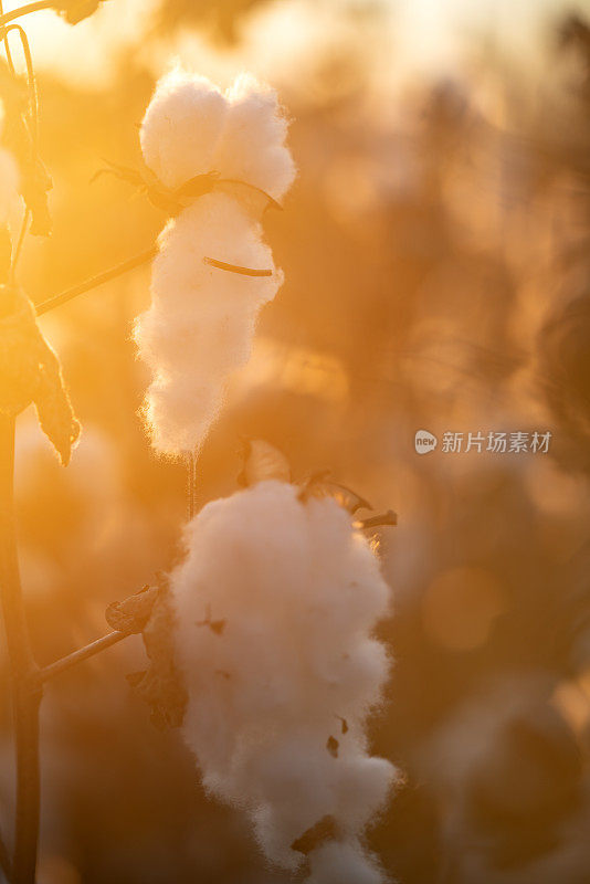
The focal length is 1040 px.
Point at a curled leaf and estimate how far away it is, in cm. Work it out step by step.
Location: (160, 666)
Endpoints: (161, 583), (165, 729)
Size in the image = √((165 - 161)² + (729 - 583)²) = 146 px
Real size ≈ 3.8 cm
Depth = focal length × real size / size in the image = 1040 × 3.8 / 146 = 27.1 cm
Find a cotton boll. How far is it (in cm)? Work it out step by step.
Location: (201, 232)
Endpoints: (181, 451), (241, 80)
Size in the image = √((241 - 181)² + (451 - 80)²) = 376 px
Real size ≈ 10.8 cm
Depth = focal length × real size / size in the image = 1040 × 10.8 / 376 = 29.9 cm
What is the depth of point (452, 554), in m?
0.392
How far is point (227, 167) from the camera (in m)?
0.294
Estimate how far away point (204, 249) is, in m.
0.295
